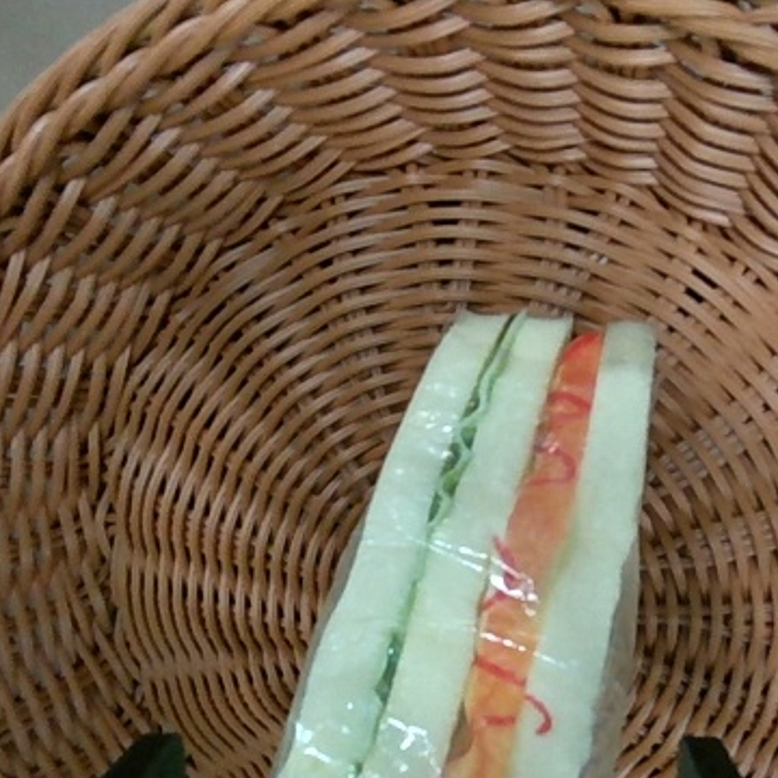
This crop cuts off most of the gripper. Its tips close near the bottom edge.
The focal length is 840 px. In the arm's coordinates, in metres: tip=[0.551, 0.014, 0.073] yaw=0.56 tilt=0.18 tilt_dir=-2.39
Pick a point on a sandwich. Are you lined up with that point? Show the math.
Sandwich: pixel (476, 666)
Going straight down, the gripper lands at: (438, 748)
Error right in the image ≈ 0.012 m
Error up in the image ≈ 0.025 m
Image right, in the arm's axes = (cos(yaw), sin(yaw)) = (cos(0.56), sin(0.56)) = (0.847, 0.531)
Image up, in the arm's axes = (-sin(yaw), cos(yaw)) = (-0.531, 0.847)
Move = error right · image right + error up · image up = 0.012 · (0.847, 0.531) + 0.025 · (-0.531, 0.847) = (-0.003, 0.028) m
Target = tip + move = (0.551, 0.014) + (-0.003, 0.028) = (0.548, 0.042) m
Distance to move = √((-0.003)² + 0.028²) = 0.028 m
Lined up (within 0.02 m)? 0.028 ≥ 0.02, so no
